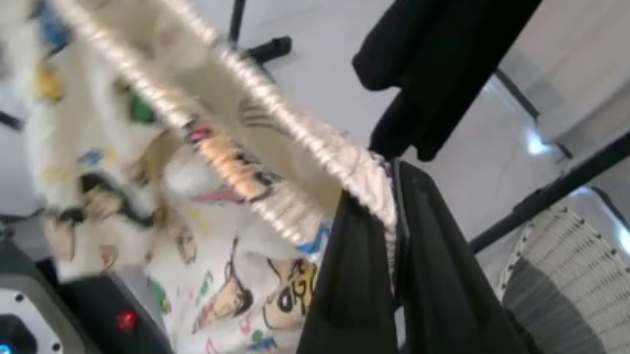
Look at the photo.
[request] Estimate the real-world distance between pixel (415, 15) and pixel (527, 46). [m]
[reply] ~1.115 m
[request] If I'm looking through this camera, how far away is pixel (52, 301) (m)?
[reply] Its depth is about 0.496 m.
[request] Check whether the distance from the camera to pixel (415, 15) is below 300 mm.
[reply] No.
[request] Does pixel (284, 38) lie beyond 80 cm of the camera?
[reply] Yes.
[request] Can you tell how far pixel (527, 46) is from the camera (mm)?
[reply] 1480 mm or so.
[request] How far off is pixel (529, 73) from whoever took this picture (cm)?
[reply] 149.8 cm, roughly.
